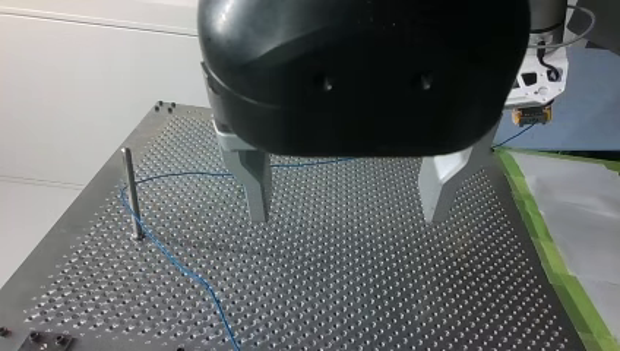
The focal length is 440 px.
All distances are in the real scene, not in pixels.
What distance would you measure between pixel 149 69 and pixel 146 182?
848 mm

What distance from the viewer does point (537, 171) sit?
1.01m

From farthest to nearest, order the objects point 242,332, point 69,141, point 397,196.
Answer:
point 69,141 → point 397,196 → point 242,332

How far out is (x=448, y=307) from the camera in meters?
0.64

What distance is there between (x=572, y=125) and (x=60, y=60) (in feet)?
5.22

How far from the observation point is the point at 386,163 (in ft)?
3.15

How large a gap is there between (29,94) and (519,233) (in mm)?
1645

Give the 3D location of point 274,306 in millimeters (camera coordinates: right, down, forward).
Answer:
(-56, 160, 608)

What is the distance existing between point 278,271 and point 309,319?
0.10 metres

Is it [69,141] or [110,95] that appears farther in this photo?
[69,141]

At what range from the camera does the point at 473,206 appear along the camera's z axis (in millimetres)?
861

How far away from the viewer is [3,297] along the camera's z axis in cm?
57.0

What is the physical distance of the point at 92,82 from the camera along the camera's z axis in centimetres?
155.0

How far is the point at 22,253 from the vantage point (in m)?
1.49

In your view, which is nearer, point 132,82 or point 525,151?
point 525,151

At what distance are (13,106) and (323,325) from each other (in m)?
1.58

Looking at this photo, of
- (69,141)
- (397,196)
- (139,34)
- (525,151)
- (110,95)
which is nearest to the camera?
(397,196)

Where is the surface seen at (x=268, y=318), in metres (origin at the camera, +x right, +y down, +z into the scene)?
(-0.062, 0.171, 0.591)

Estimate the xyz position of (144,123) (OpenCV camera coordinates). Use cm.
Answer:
(-37.7, -14.5, 98.2)

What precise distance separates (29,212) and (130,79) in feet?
2.12

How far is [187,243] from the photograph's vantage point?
68.9 cm

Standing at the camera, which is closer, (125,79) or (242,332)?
(242,332)

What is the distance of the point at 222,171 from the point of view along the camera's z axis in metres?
0.86
